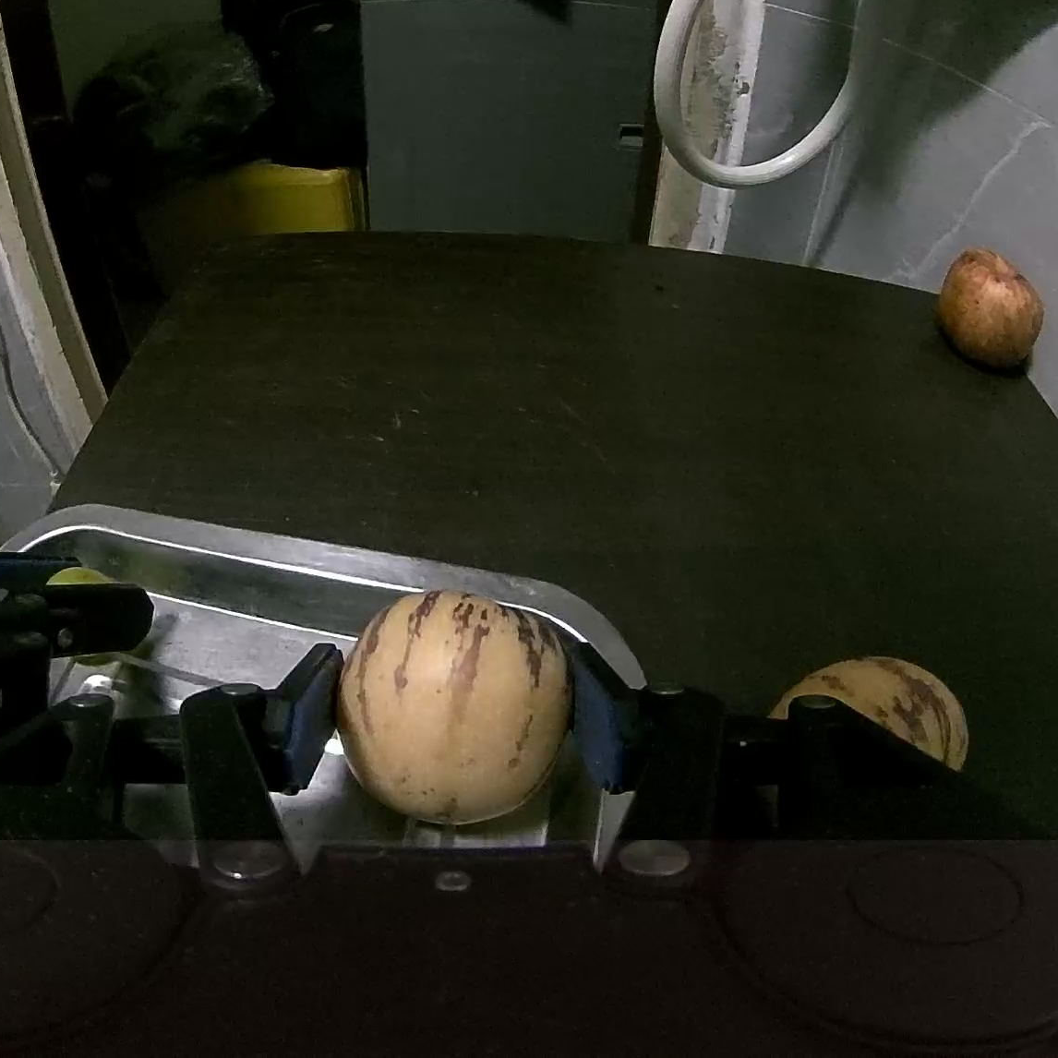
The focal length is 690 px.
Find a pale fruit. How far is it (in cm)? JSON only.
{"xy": [452, 693], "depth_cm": 11.7}
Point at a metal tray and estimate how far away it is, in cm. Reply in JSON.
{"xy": [242, 601], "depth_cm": 19.5}
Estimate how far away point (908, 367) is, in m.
0.291
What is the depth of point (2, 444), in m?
0.824
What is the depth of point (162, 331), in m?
0.302
